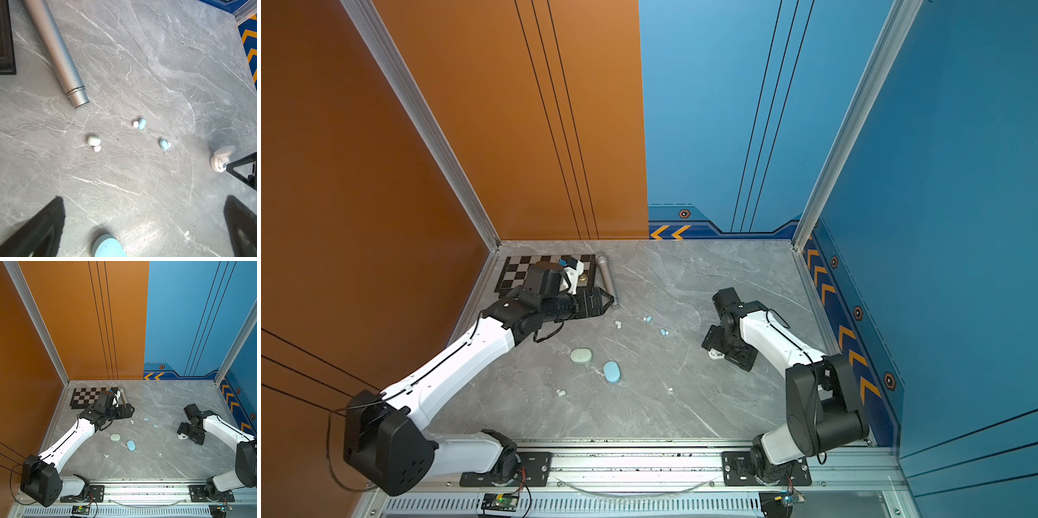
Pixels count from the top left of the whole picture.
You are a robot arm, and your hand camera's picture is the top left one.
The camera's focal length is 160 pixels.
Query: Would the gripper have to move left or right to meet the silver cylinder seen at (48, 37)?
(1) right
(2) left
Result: 2
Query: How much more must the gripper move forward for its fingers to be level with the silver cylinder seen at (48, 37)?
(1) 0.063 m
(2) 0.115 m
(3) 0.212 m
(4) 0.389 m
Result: 3
